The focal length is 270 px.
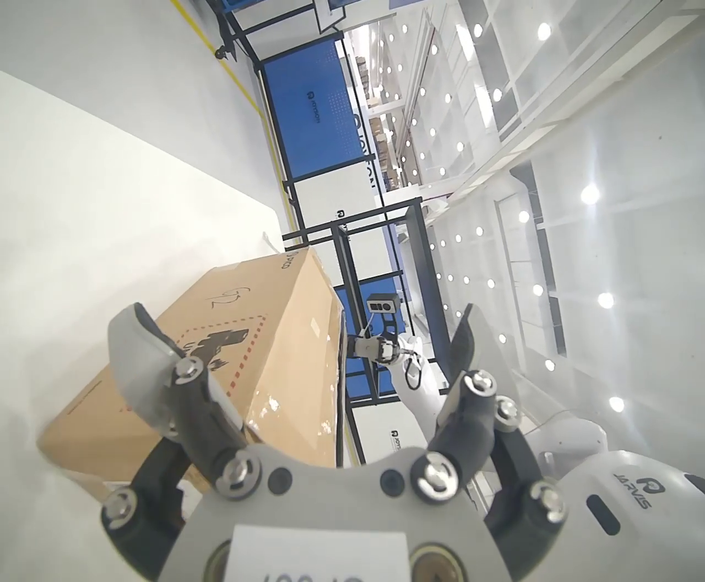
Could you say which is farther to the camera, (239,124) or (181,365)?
(239,124)

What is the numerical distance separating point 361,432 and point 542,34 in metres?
6.28

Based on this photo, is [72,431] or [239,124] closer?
[72,431]

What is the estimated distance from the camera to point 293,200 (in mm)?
3119

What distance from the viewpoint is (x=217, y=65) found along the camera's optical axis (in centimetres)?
208.3

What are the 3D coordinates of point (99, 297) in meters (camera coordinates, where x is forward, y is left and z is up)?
(0.224, 0.210, -0.002)

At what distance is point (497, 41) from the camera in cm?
407.7

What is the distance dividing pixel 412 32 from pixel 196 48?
174.42 inches

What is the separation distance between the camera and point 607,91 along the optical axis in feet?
11.51

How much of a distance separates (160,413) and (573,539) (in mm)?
582

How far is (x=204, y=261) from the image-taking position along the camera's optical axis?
0.40m

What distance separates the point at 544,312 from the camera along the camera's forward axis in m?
5.31

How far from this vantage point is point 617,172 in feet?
11.95

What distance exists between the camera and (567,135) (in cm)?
427.4

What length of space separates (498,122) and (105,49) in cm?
619.5

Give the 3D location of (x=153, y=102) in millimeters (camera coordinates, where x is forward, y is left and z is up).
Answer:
(1302, 958, 1012)

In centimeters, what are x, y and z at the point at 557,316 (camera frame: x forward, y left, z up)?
(513.2, -444.7, -42.1)

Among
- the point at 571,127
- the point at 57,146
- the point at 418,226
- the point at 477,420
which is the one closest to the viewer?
the point at 477,420

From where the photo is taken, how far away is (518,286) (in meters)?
5.79

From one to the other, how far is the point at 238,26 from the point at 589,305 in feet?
21.22

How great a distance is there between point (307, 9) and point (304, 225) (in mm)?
2054

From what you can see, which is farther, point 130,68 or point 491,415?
point 130,68

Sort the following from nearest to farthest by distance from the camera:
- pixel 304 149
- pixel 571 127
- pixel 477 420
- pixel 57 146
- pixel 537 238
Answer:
pixel 477 420 < pixel 57 146 < pixel 304 149 < pixel 571 127 < pixel 537 238
